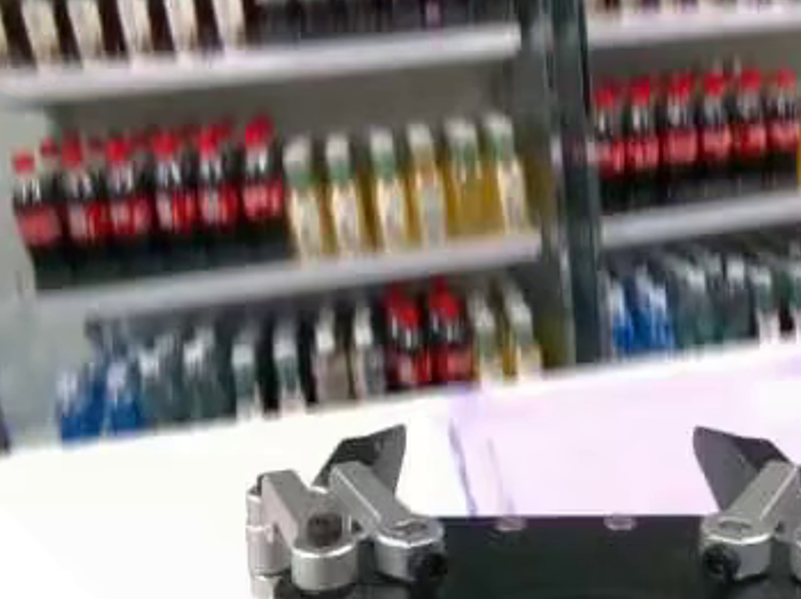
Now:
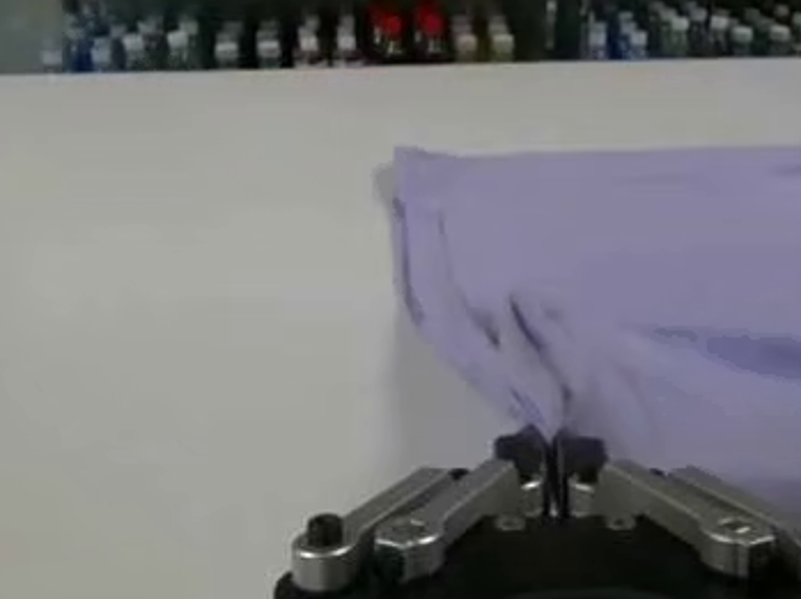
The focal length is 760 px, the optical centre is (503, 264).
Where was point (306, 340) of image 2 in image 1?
out of view
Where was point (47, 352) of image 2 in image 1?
out of view
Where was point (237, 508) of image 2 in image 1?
out of view
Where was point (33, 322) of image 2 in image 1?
out of view
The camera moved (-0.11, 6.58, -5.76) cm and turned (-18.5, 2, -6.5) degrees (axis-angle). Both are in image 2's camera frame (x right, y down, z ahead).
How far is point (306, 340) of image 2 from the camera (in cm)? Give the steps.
In image 1: out of view, so can't triangulate
Estimated depth ~ 34.0 cm
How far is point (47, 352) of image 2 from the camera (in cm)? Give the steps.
In image 1: out of view, so can't triangulate
Estimated depth ~ 32.8 cm
